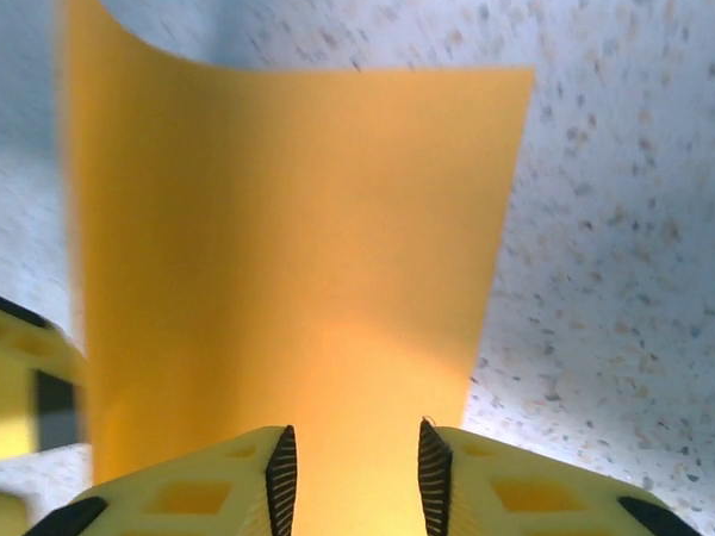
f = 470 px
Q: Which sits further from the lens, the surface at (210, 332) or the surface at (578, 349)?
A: surface at (210, 332)
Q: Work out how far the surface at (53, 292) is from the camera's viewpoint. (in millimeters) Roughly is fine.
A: 239
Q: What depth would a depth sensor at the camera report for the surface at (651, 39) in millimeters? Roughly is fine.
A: 102
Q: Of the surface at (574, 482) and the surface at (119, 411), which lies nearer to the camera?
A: surface at (574, 482)
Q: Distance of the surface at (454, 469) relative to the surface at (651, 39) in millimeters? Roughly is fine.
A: 99
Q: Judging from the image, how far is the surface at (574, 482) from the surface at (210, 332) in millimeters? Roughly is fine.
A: 138
